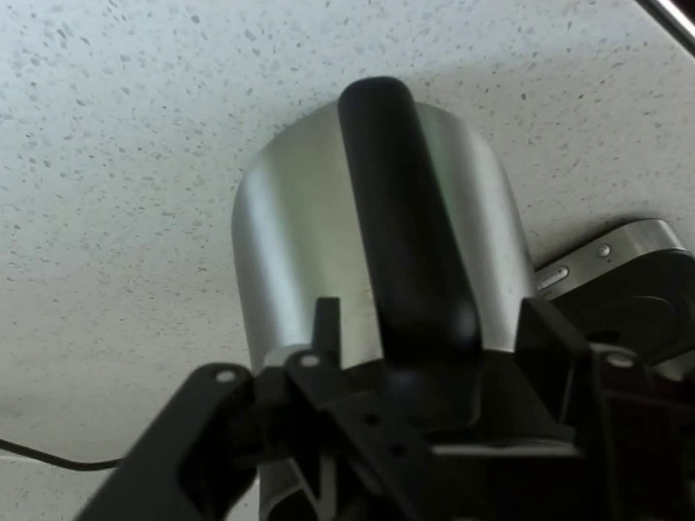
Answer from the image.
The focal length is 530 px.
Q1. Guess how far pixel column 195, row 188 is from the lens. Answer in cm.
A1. Approximately 29.0cm.

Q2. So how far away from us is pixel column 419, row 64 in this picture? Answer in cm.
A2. 25.0cm from the camera.

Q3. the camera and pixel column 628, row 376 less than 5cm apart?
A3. no

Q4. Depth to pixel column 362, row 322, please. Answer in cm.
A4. Roughly 18.3cm.

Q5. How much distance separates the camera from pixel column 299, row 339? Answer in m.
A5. Approximately 0.195m.

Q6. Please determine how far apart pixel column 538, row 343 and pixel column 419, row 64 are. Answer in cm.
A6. It's about 15.4cm.

